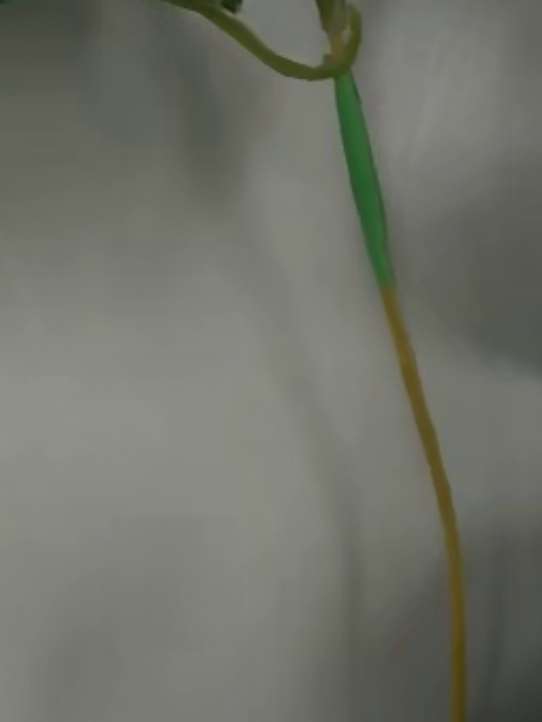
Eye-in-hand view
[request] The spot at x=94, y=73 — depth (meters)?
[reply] The spot at x=94, y=73 is at a depth of 0.15 m.
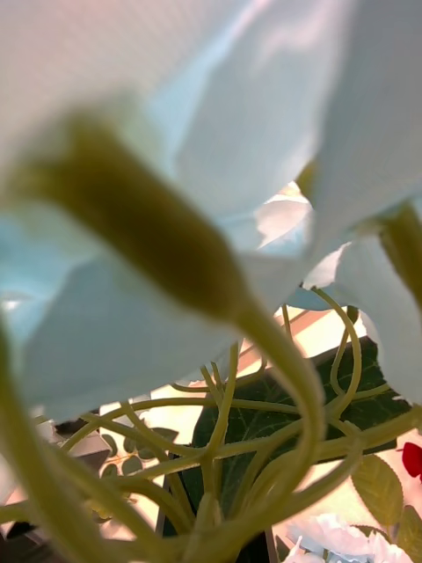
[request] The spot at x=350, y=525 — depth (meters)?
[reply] The spot at x=350, y=525 is at a depth of 0.34 m.
